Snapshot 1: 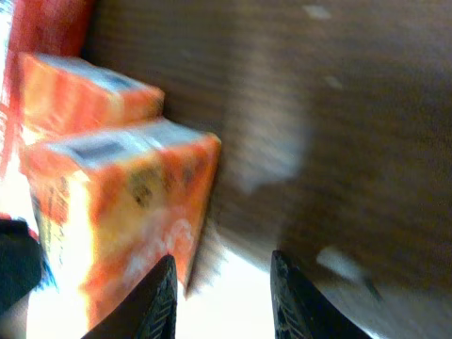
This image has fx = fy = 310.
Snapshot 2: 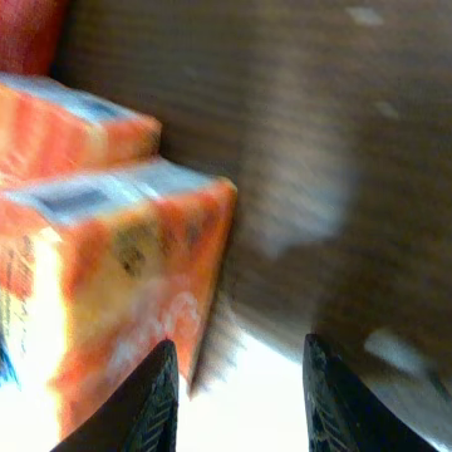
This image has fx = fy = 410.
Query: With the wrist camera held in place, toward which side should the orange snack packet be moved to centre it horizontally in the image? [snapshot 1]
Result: right
